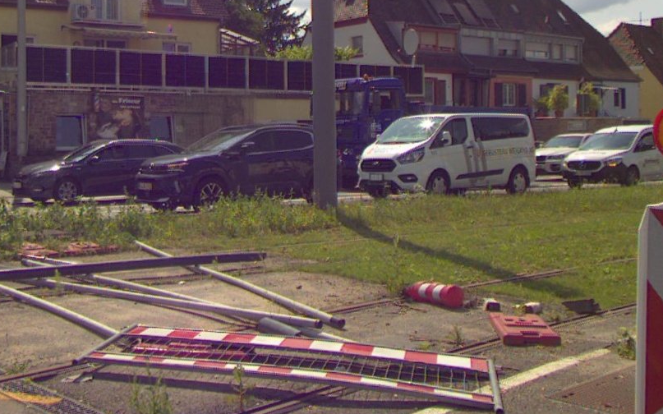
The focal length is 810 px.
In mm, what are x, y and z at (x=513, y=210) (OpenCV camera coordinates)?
(3285, 30, 15905)

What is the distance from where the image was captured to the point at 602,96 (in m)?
56.8

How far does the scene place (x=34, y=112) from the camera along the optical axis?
24.8 meters

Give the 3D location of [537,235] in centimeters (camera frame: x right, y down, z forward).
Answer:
(287, 35, 1239)

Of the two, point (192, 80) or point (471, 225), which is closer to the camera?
point (471, 225)

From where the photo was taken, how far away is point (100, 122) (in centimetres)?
2631

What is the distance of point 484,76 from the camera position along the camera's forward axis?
48.4 metres

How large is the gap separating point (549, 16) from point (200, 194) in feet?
159

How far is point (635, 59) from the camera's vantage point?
2522 inches

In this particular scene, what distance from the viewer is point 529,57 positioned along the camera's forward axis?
52.0m

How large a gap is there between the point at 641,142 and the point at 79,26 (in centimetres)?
1961

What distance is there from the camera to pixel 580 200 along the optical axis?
1806 centimetres

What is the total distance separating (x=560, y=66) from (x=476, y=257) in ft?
149

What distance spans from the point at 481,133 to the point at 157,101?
1237 cm

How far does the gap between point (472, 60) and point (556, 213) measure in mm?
33004

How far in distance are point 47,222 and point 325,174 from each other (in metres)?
5.40

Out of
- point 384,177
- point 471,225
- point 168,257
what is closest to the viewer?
point 168,257

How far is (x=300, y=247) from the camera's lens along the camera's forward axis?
10.6m

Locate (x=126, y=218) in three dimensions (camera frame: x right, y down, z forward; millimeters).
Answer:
(-2922, 181, 11354)

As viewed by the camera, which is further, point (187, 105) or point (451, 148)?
point (187, 105)

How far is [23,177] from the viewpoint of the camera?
17461 millimetres

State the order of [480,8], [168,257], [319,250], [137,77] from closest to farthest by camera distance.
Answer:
1. [168,257]
2. [319,250]
3. [137,77]
4. [480,8]

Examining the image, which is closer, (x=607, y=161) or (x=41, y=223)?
(x=41, y=223)
